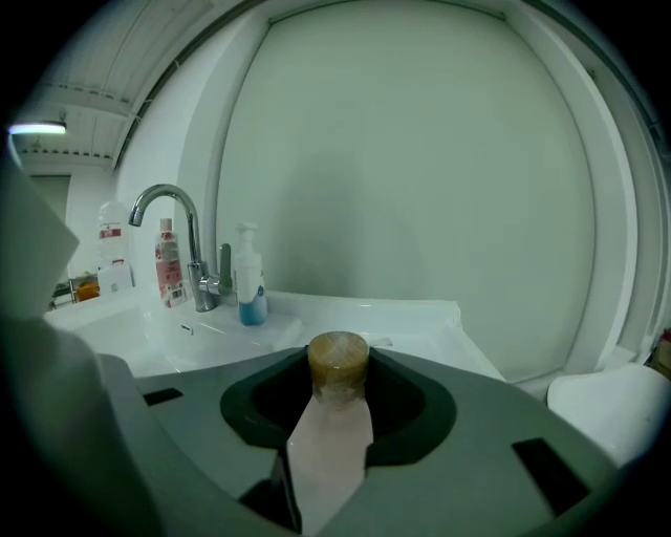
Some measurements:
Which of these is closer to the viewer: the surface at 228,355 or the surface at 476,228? the surface at 228,355
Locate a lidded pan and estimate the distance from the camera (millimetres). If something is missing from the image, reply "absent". absent
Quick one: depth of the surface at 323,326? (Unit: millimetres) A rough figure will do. about 257mm
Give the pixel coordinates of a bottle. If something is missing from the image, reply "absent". 337,370
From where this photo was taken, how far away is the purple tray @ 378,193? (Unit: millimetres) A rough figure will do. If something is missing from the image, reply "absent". absent
